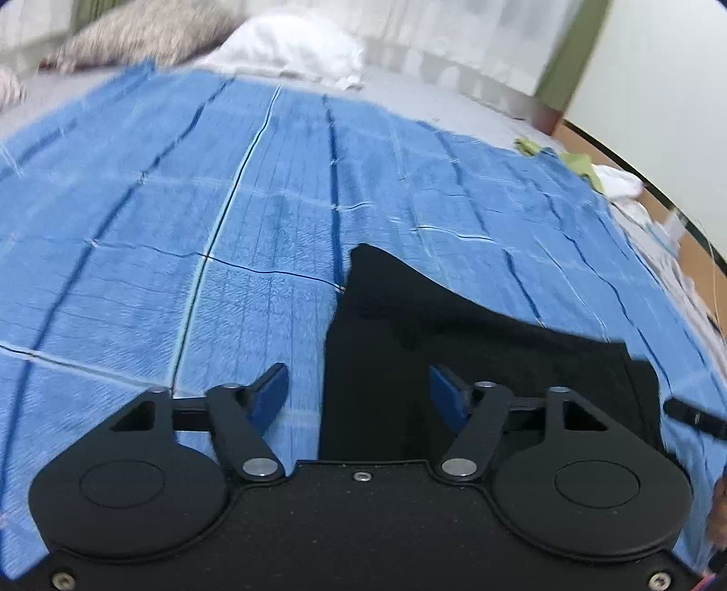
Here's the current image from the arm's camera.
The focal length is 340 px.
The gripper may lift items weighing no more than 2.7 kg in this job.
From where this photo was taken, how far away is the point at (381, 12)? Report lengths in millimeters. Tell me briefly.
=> The point at (381, 12) is at a depth of 1112 mm.
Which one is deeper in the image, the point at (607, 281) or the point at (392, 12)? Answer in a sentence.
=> Ranking the point at (392, 12) and the point at (607, 281) by depth, the farther comes out as the point at (392, 12).
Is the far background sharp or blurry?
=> The far background looks blurry.
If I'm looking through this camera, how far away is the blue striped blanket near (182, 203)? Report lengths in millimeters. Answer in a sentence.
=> Seen from the camera, the blue striped blanket near (182, 203) lies at a depth of 276 mm.
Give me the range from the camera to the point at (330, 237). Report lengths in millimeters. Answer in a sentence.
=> Measured from the camera, the point at (330, 237) is 300 mm away.
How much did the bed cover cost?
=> The photo can't tell.
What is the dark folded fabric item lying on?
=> It is lying on a blue bed cover with a pattern of lines.
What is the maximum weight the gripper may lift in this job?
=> The gripper may lift at most 2.7 kg.
